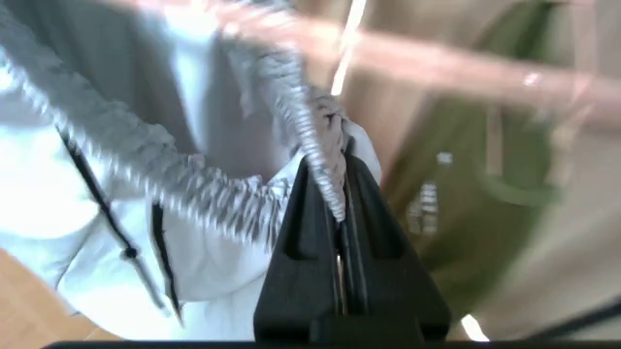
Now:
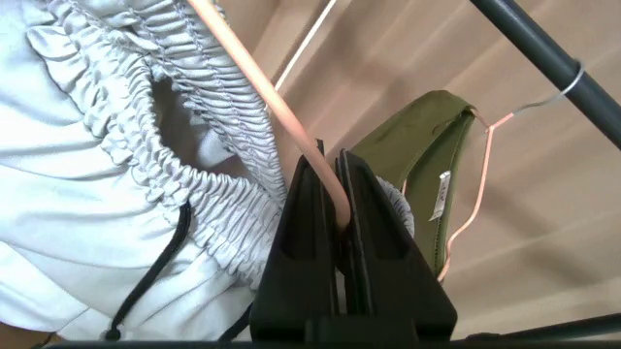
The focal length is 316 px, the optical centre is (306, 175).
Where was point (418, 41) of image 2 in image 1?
out of view
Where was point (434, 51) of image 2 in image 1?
out of view
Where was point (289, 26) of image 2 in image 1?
[335, 14]
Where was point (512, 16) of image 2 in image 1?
out of view
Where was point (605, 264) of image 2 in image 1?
out of view
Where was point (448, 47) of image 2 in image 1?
out of view
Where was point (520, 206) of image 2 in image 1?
out of view
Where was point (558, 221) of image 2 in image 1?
out of view
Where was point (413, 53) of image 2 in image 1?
out of view
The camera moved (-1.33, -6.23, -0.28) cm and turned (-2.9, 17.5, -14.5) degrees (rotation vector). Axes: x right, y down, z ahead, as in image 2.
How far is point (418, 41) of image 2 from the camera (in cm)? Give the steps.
In image 1: out of view, so can't triangulate
Depth by eye ≈ 53.4 cm
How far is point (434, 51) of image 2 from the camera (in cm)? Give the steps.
In image 1: out of view, so can't triangulate
Depth by eye ≈ 53.3 cm
